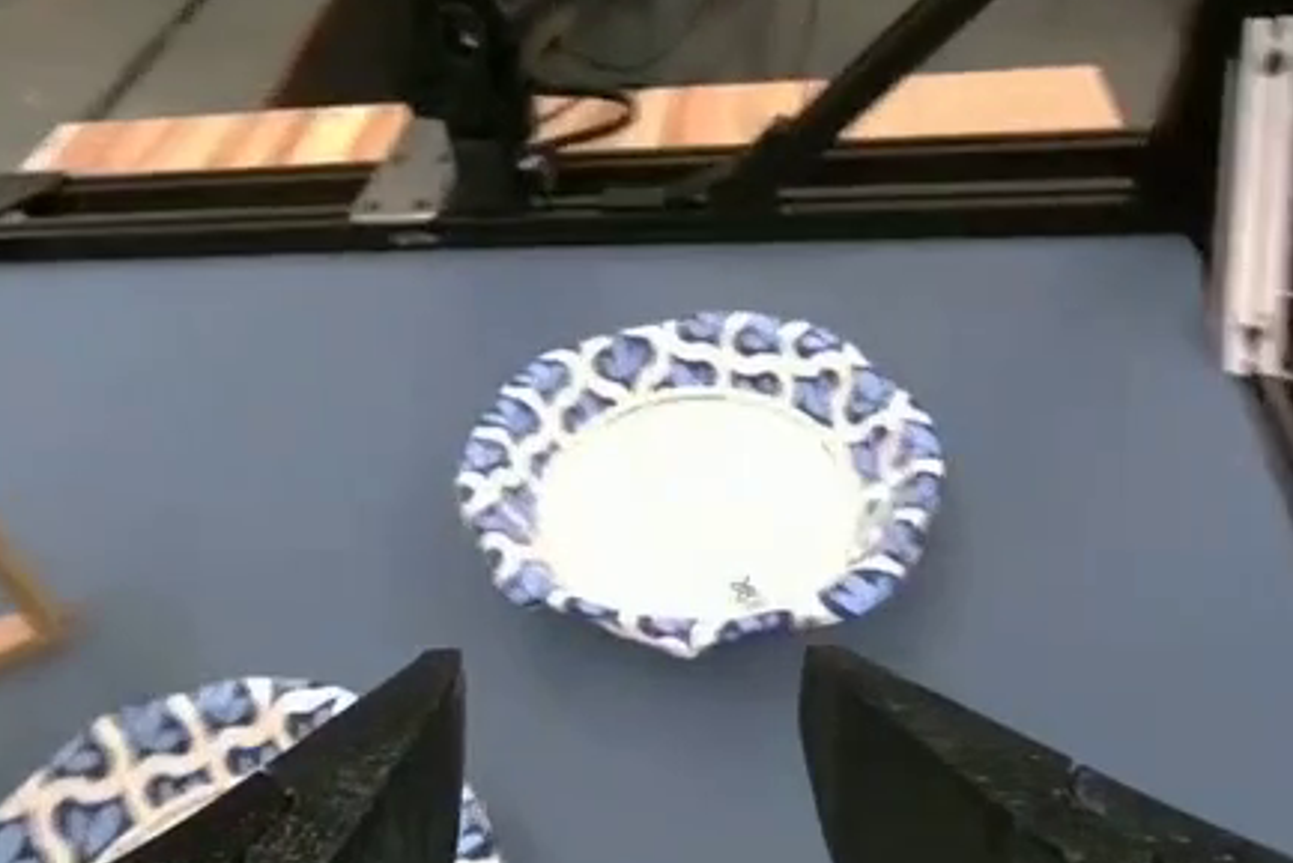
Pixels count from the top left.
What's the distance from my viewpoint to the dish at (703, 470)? 16.8 inches.
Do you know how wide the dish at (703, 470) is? 7.7 inches.
